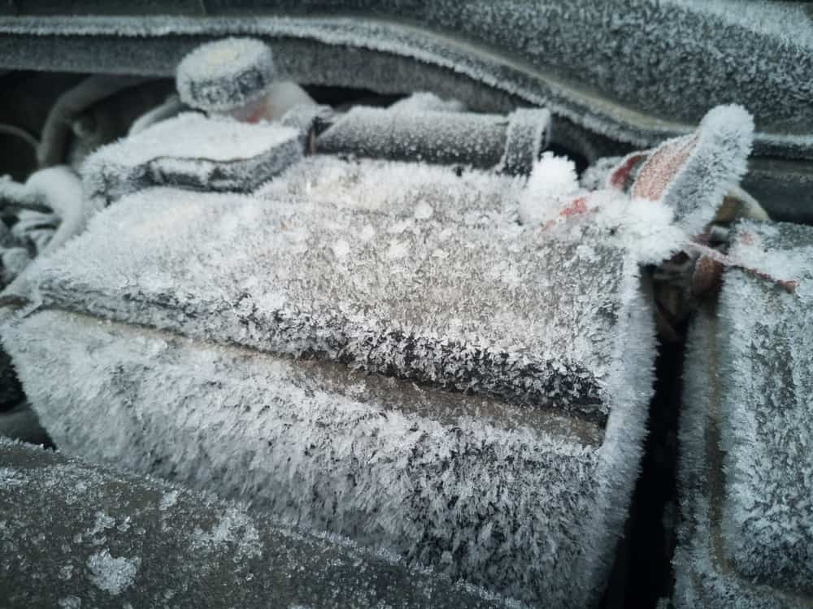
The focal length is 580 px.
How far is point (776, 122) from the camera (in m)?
0.306
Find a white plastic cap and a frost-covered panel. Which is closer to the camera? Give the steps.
White plastic cap: at (225, 74), depth ≈ 33.9 cm
Frost-covered panel: at (363, 291), depth ≈ 22.5 cm
Compare the depths: 22.5 < 33.9
Closer to the camera: frost-covered panel
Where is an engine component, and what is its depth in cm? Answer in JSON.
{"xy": [441, 137], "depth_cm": 31.3}
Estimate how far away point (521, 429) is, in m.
0.197
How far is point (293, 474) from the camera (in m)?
0.224
